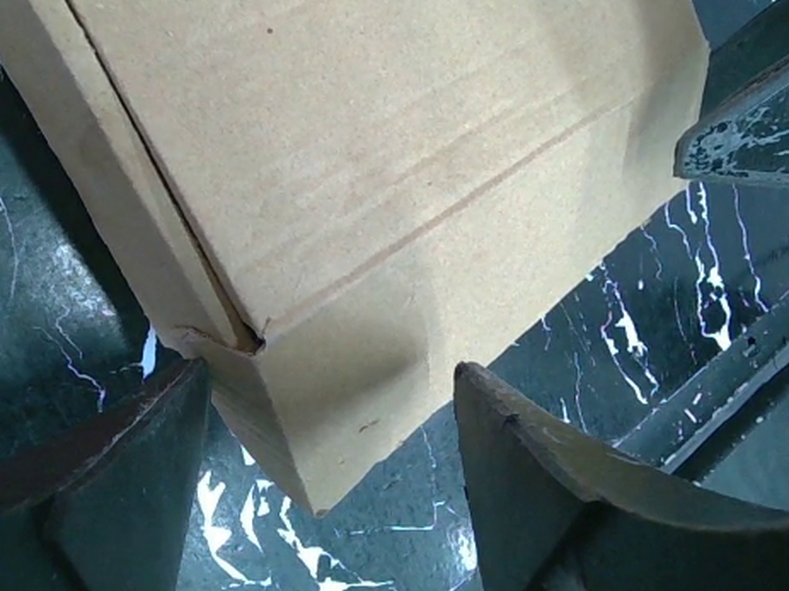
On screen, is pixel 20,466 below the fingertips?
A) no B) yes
B) yes
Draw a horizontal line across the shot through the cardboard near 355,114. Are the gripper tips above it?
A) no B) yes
A) no
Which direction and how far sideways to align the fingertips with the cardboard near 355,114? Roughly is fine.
6 mm to the right
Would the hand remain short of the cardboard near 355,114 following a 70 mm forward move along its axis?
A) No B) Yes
A) No
